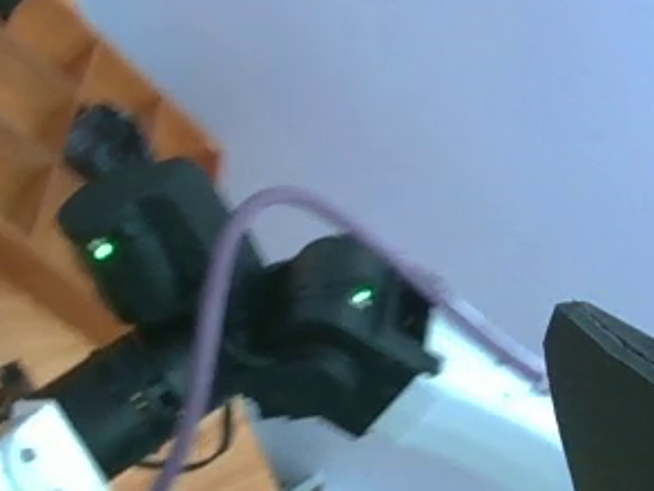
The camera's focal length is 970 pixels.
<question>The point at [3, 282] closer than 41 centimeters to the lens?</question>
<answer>Nope.</answer>
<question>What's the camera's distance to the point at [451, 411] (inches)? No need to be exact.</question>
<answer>About 17 inches.</answer>
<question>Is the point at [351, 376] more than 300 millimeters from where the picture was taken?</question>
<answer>Yep.</answer>
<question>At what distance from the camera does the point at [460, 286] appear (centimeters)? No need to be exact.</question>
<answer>About 88 centimeters.</answer>
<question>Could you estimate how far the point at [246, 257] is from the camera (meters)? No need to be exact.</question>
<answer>About 0.46 meters.</answer>
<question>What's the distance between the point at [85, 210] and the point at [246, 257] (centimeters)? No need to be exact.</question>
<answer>About 8 centimeters.</answer>
